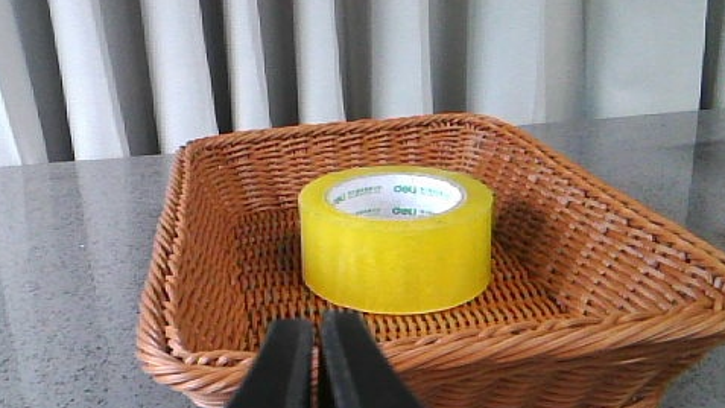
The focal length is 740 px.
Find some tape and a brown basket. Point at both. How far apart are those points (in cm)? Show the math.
Tape: at (395, 238), depth ≈ 37.8 cm
Brown basket: at (608, 299), depth ≈ 36.4 cm
Offset in the image plane ≈ 10.6 cm
Depth offset = 37.8 − 36.4 = 1.4 cm
Straight-line distance = √(offset in the image plane² + depth offset²) = √(10.6² + 1.4²) = 10.7 cm
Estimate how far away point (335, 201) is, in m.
0.445
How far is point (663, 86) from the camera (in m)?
0.771
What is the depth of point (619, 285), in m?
0.360
